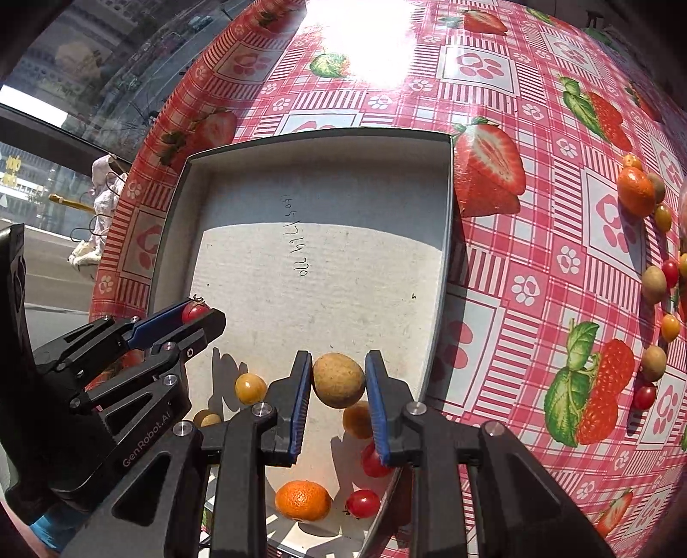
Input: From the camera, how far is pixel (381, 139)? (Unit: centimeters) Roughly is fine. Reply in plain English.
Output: Pixel (381, 139) appears at a camera distance of 13 centimeters.
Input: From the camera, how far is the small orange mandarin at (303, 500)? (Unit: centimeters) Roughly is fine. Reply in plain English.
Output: The small orange mandarin at (303, 500) appears at a camera distance of 13 centimeters.
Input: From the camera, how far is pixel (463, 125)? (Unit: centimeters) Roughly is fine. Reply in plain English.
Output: Pixel (463, 125) appears at a camera distance of 15 centimeters.
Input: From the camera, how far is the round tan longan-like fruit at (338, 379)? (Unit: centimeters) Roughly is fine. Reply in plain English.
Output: The round tan longan-like fruit at (338, 379) appears at a camera distance of 11 centimeters.
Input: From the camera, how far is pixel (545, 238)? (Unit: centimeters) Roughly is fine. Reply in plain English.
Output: Pixel (545, 238) appears at a camera distance of 13 centimeters.
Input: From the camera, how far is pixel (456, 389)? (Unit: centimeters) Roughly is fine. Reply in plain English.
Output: Pixel (456, 389) appears at a camera distance of 14 centimeters.
